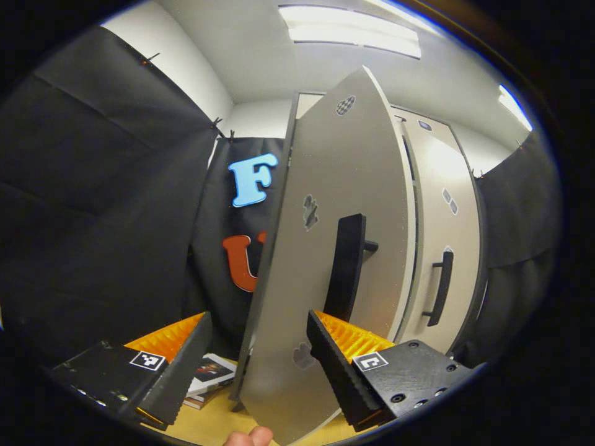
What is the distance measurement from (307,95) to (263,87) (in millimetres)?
1811

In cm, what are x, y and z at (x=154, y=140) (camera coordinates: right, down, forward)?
(-59.8, -41.7, 63.5)

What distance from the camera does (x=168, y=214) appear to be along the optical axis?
0.806 meters

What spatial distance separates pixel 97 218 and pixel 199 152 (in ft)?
2.418

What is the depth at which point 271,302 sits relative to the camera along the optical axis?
1.064ft

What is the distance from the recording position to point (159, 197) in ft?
2.403

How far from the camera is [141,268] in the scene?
631 mm

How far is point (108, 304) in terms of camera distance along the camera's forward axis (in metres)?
0.437

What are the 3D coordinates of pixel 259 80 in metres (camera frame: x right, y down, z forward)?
(-0.321, -1.738, 1.587)

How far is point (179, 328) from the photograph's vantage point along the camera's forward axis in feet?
0.312

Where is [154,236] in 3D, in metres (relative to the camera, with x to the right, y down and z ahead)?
(-0.618, 0.065, 0.714)

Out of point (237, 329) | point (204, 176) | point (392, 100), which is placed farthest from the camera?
point (392, 100)

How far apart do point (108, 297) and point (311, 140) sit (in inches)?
35.06

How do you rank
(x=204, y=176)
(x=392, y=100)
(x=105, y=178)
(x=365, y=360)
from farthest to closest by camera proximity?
(x=392, y=100) > (x=204, y=176) > (x=105, y=178) > (x=365, y=360)

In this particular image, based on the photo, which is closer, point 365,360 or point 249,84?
point 365,360

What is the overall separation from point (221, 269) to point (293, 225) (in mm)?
786

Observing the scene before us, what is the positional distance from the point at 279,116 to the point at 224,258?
1708 mm

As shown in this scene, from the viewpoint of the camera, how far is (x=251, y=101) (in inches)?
75.78

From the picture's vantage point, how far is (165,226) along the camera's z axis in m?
0.784

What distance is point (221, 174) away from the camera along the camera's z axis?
3.605ft

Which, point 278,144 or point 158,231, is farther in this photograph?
point 278,144

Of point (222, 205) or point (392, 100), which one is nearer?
point (222, 205)

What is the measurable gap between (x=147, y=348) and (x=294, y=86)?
2.389m
